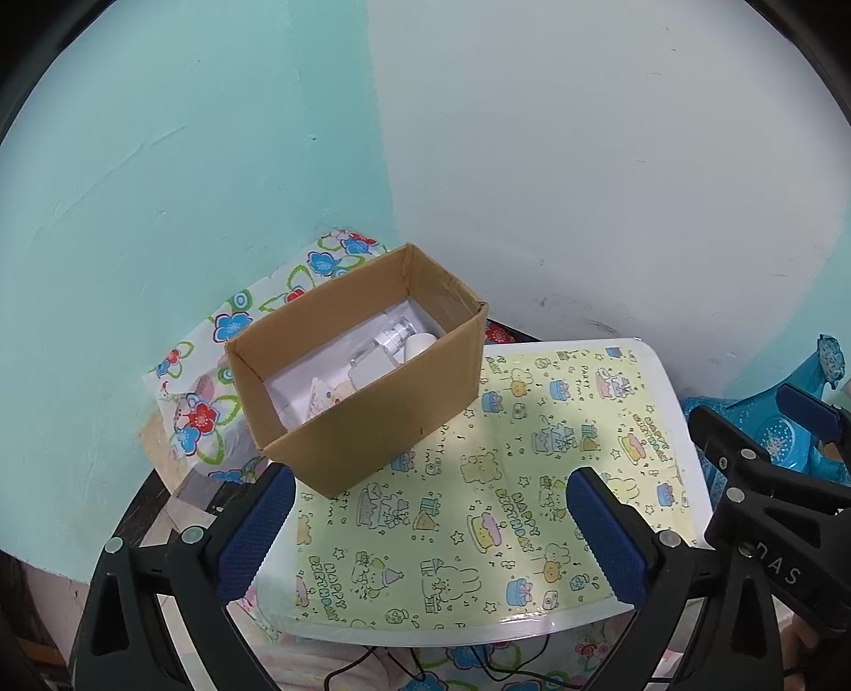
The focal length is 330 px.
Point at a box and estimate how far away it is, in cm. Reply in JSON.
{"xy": [332, 452], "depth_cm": 27.4}
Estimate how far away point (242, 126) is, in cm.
41.7
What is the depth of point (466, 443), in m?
0.383
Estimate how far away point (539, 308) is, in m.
0.561
